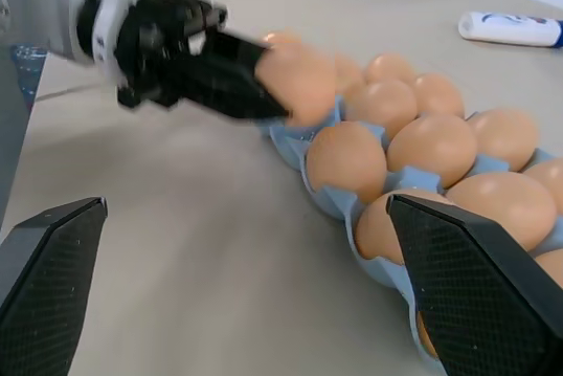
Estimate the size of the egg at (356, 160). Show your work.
Actual size ≈ 4.0 cm
Endpoints: (309, 149), (385, 168)
Size in pixels = √((385 - 309)² + (168 - 149)²) = 78 px
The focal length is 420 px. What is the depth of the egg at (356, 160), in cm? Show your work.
Distance from the camera = focal length · actual size / size in pixels = 420 · 4.0 / 78 = 21.5 cm
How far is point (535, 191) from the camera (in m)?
0.186
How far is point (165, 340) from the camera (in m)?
0.168
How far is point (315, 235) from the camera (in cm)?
22.3
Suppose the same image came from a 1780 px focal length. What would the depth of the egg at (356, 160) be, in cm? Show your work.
Distance from the camera = focal length · actual size / size in pixels = 1780 · 4.0 / 78 = 91.3 cm
